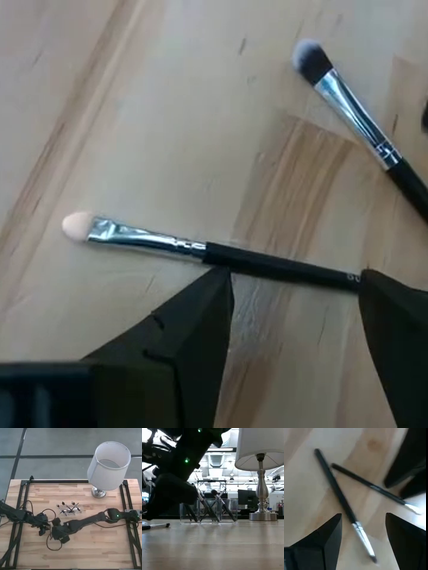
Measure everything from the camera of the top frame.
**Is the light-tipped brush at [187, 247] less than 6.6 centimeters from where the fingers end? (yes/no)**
yes

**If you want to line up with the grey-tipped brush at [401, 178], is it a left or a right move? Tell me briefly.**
My answer: right.

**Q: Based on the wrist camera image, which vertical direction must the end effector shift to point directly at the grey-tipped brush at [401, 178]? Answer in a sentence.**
It's up.

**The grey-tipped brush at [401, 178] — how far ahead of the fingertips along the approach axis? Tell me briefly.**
Around 2.9 centimeters to go.

